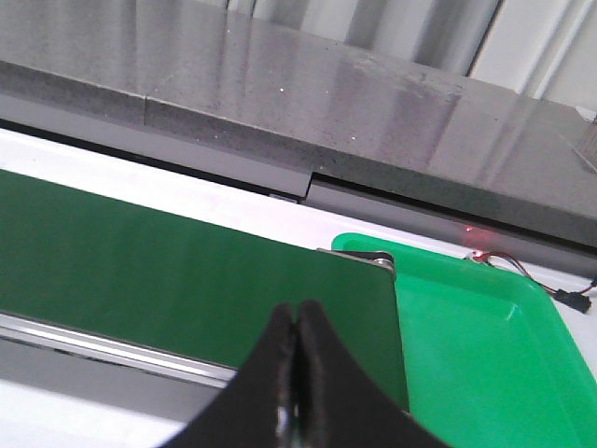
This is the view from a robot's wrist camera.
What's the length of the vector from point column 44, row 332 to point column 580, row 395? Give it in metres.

0.460 metres

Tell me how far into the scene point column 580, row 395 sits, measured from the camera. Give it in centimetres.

43.4 centimetres

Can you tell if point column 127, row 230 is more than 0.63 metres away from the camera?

No

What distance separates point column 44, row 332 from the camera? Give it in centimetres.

29.9 centimetres

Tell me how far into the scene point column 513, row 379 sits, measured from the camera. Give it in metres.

0.455 metres

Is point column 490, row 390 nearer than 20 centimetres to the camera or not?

No

